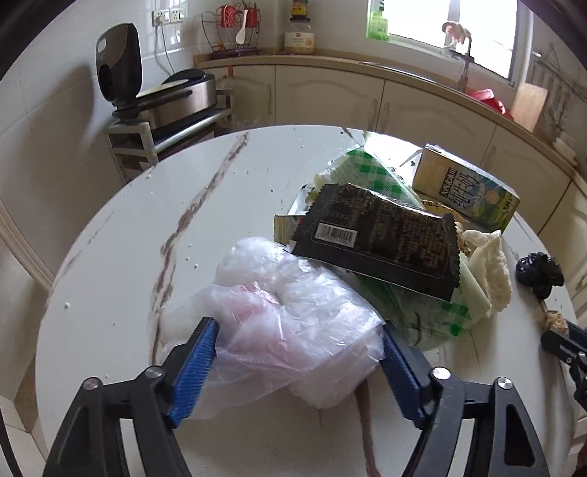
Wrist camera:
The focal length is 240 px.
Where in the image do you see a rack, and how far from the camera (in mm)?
[147, 141], 552 millimeters
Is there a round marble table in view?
Yes.
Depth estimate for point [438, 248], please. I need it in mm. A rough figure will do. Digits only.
113
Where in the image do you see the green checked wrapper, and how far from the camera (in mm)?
[368, 169], 155 millimeters
